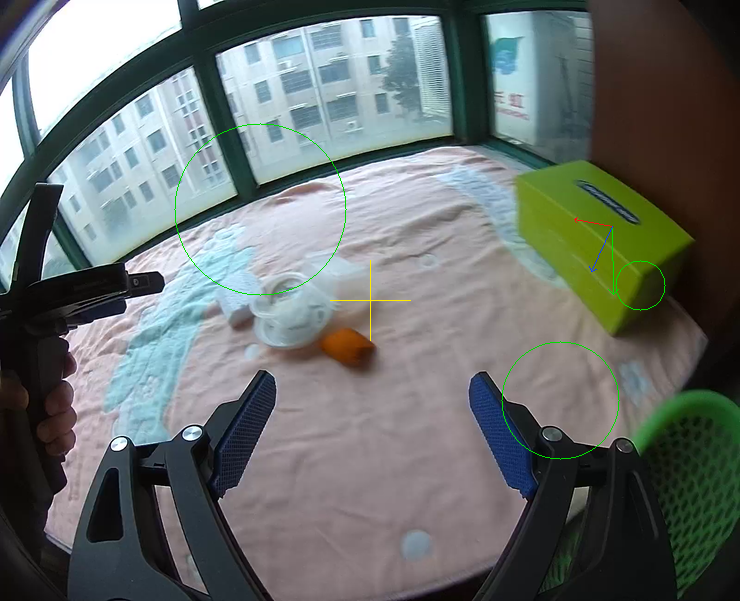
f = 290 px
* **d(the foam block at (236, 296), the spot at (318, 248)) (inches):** 5.7
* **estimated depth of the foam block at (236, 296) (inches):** 12.8
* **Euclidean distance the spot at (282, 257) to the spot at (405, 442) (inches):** 12.7
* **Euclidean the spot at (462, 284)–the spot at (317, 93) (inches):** 22.6
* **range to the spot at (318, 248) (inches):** 16.3
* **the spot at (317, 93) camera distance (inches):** 21.3
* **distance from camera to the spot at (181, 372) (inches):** 11.3
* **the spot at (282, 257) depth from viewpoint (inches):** 16.4
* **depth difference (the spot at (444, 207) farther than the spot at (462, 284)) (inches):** 4.7
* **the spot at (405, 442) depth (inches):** 7.8
